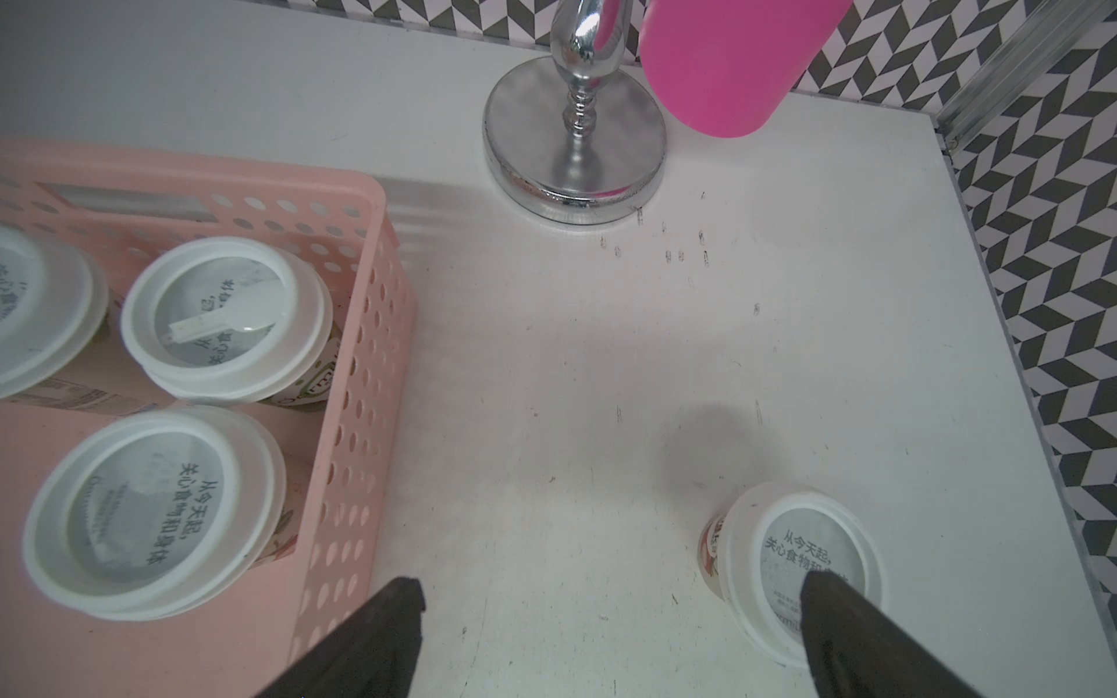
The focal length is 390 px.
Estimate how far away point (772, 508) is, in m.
0.17
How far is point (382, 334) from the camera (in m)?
0.20
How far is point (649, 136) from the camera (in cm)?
32.3
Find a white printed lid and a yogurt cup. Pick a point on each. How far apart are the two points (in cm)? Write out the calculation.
White printed lid: pixel (789, 531), depth ≈ 18.2 cm
Yogurt cup: pixel (273, 364), depth ≈ 16.6 cm
Offset across the image ≈ 23.9 cm
Depth offset = 18.2 - 16.6 = 1.6 cm
Straight-line distance = √(offset across the image² + depth offset²) = √(23.9² + 1.6²) = 24.0 cm
